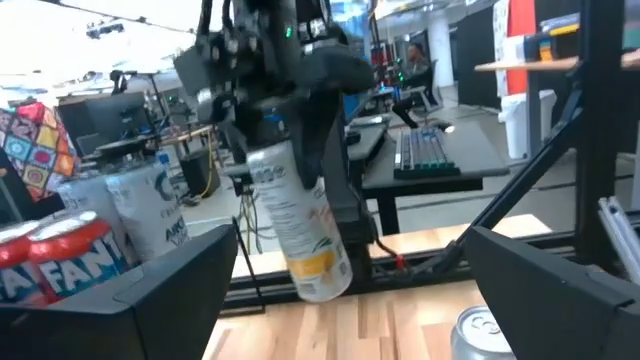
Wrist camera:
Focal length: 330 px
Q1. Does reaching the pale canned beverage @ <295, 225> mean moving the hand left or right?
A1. Left.

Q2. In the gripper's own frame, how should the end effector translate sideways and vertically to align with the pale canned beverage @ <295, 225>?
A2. Left 1.4 inches and down 3.0 inches.

